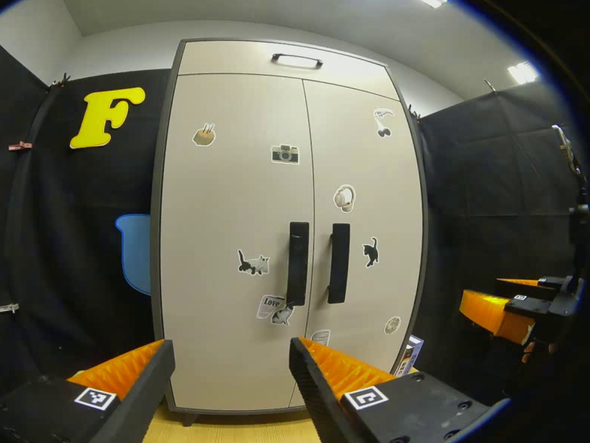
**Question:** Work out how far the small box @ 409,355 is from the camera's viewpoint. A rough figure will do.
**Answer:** About 55 centimeters.

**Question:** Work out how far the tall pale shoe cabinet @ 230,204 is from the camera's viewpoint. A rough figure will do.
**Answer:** About 37 centimeters.

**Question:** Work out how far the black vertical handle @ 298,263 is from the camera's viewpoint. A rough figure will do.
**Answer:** About 36 centimeters.

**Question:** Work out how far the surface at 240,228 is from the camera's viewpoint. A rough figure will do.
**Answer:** About 37 centimeters.

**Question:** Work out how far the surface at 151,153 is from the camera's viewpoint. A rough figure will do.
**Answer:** About 67 centimeters.

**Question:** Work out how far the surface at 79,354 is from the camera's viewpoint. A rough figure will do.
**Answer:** About 52 centimeters.

